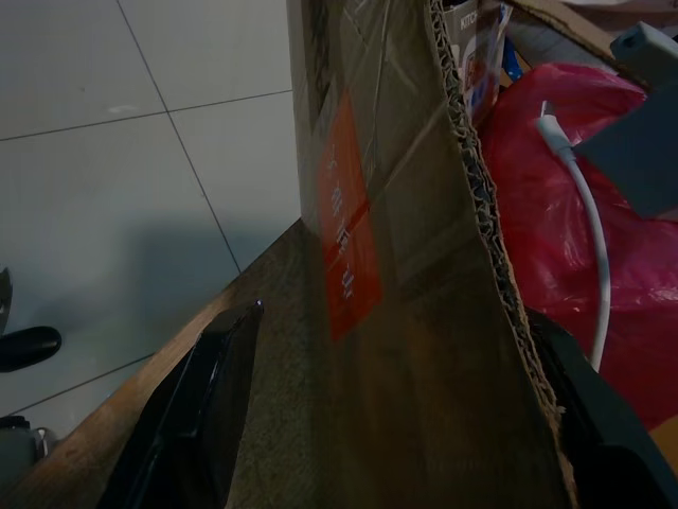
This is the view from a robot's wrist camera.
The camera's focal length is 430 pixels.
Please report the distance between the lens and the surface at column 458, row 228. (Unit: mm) Around 74 mm.
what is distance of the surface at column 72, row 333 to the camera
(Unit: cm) Estimated at 73.4 cm.
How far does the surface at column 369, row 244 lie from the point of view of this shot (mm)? The depth is 127 mm.
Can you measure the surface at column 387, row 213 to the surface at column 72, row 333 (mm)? About 797 mm.
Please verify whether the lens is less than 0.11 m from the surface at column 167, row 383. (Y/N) Y
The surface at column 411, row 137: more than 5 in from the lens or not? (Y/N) N
